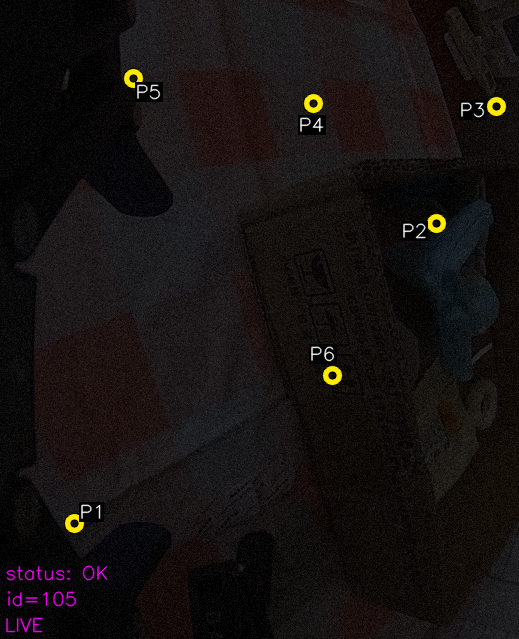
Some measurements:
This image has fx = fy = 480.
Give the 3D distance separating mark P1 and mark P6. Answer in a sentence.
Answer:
I'd say 5.3 in.
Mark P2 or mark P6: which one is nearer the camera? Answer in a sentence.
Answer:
Mark P6 is closest.
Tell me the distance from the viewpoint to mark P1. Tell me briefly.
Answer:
Roughly 7.0 in.
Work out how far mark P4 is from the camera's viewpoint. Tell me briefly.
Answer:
11.3 in or so.
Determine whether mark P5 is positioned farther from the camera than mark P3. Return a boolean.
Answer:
false
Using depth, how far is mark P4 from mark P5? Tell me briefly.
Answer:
roughly 4.9 in
